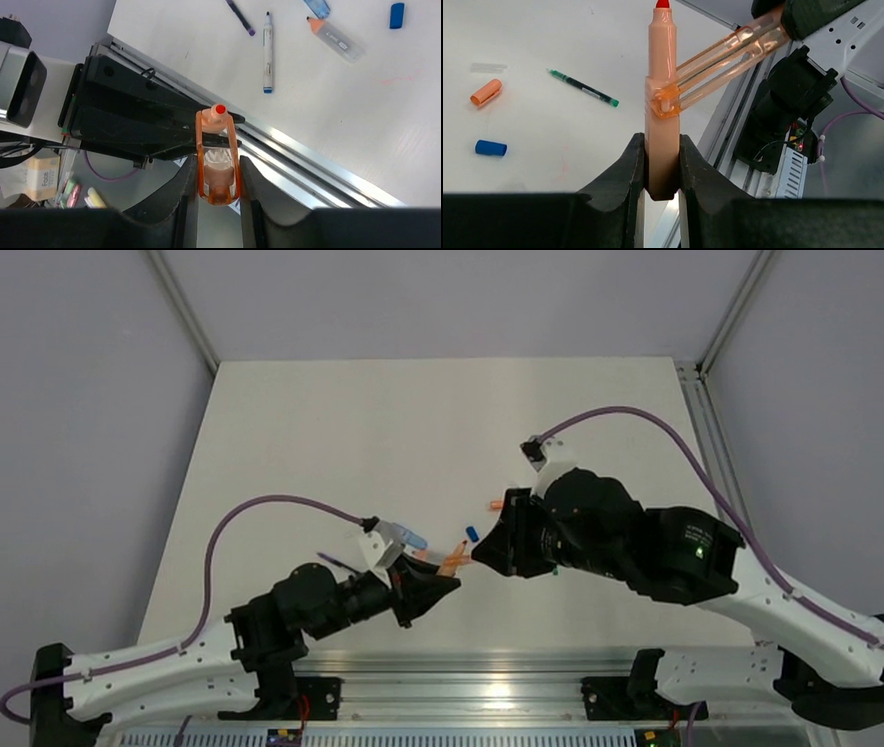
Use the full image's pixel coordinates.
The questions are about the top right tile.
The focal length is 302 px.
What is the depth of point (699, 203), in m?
0.07
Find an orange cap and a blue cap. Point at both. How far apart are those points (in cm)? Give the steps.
Orange cap: pixel (485, 91), depth ~ 39.2 cm
Blue cap: pixel (492, 147), depth ~ 35.6 cm
Gap across the image ~ 7.4 cm
Depth gap = 39.2 - 35.6 = 3.6 cm
Straight-line distance = sqrt(gap across the image**2 + depth gap**2) = sqrt(7.4**2 + 3.6**2) = 8.2 cm
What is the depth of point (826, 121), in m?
0.57
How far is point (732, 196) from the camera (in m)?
0.08
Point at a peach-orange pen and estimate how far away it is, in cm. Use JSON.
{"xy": [662, 82], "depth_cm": 10.7}
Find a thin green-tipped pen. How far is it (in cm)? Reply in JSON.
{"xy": [584, 87], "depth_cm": 45.5}
